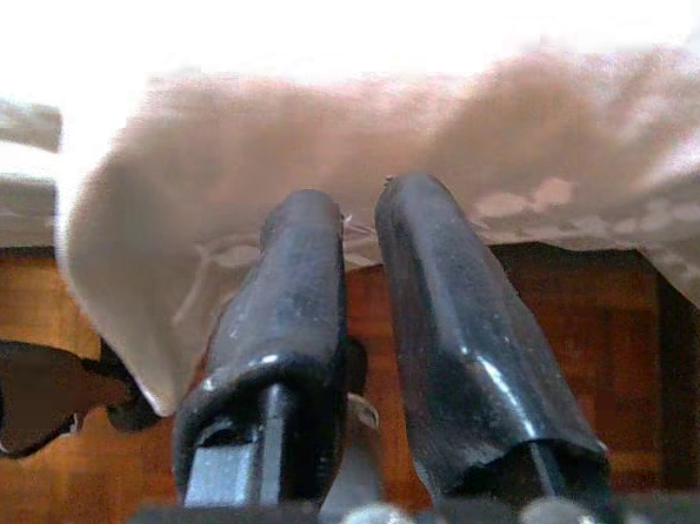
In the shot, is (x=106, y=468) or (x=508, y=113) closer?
(x=508, y=113)

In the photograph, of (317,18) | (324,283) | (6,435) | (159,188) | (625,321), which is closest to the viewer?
(324,283)

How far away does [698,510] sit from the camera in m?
0.054

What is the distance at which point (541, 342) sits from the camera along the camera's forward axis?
6.1 centimetres

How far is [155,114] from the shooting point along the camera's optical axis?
0.152 m

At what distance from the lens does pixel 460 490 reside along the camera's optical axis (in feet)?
0.197

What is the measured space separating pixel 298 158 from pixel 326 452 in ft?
0.393

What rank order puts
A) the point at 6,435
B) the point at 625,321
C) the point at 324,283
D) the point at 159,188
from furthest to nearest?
the point at 625,321
the point at 6,435
the point at 159,188
the point at 324,283

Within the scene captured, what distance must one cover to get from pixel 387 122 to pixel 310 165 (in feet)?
0.104

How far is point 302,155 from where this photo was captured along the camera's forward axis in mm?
163

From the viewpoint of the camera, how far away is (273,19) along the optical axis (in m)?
0.138

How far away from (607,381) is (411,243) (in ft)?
2.401

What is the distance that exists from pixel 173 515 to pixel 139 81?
13.9 cm

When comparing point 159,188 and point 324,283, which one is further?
point 159,188

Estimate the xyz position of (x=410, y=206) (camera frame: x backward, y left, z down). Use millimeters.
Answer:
(-78, -10, -9)

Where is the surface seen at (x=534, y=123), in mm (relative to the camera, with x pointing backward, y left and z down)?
(-160, -63, -48)

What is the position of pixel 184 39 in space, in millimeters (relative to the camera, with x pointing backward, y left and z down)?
(-140, 50, -68)

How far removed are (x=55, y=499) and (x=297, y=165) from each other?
80.0 centimetres

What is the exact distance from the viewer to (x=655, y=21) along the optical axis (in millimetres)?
142

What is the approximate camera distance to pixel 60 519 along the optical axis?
0.711 m

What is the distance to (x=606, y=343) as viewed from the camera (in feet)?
2.242

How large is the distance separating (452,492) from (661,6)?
6.24 inches

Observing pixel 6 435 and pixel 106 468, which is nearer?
pixel 6 435
